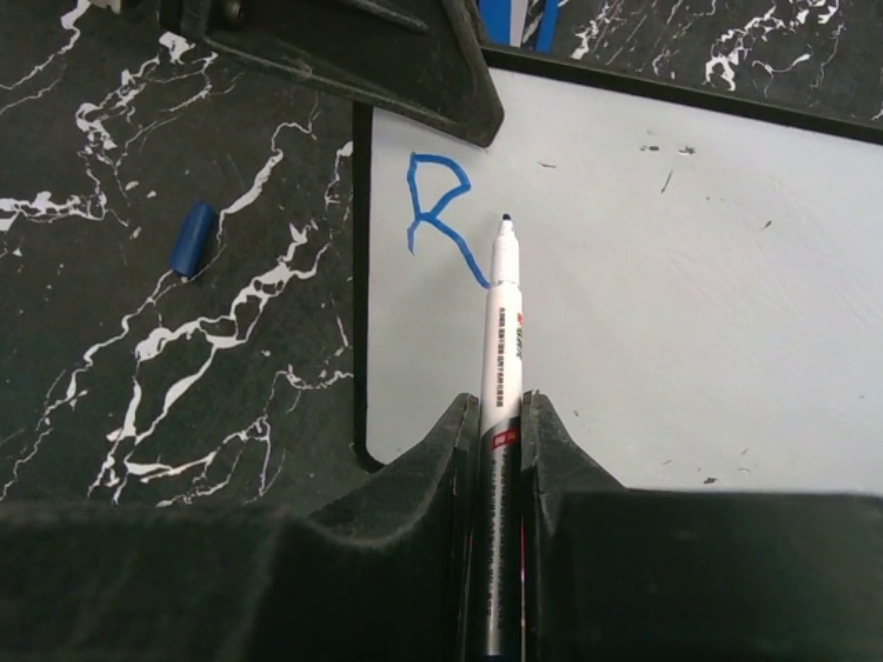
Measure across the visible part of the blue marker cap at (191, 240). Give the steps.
True span ≈ 4.1 cm
Edge pixels: (180, 273), (205, 203)
Apparent span = √((205 − 180)² + (273 − 203)²) = 74 px
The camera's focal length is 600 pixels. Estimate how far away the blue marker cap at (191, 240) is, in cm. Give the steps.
Distance from the camera = focal length × true span / apparent span = 600 × 4.1 / 74 = 33.2 cm
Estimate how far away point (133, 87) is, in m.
0.341
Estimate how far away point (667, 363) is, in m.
0.259
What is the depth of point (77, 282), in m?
0.313
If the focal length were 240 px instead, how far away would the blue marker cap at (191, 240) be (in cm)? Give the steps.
Distance from the camera = focal length × true span / apparent span = 240 × 4.1 / 74 = 13.3 cm
